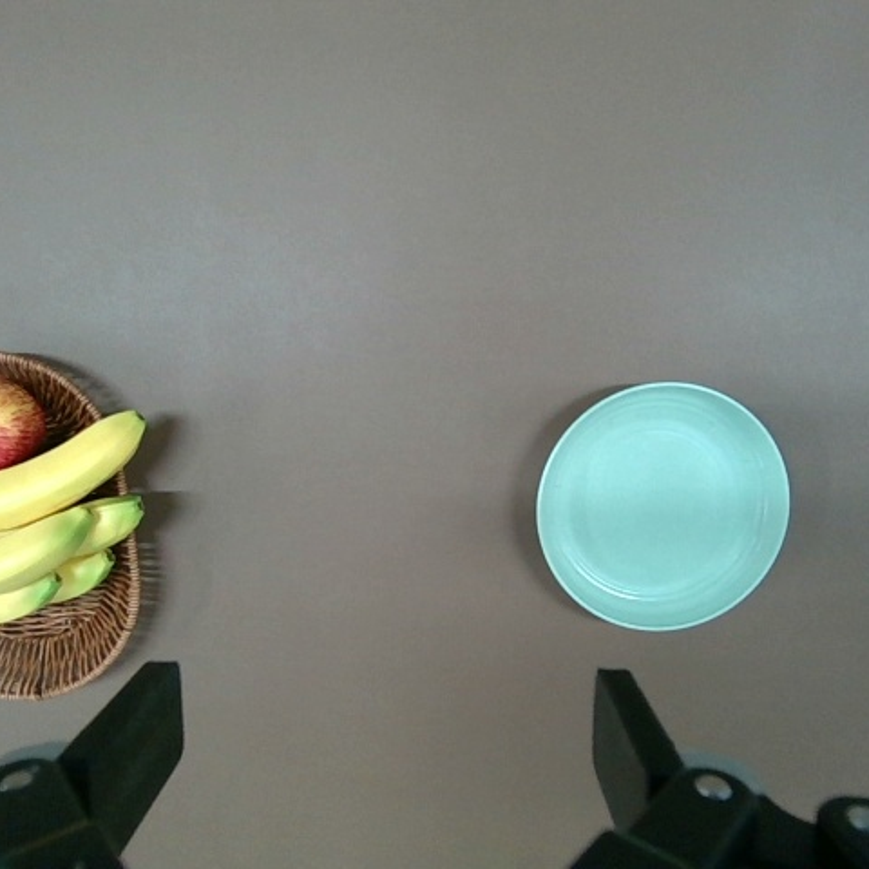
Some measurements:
[request] Do I correct left or right to get aligned with the plate @ <663, 504>? Tell me briefly.
[reply] Going by the photo, right.
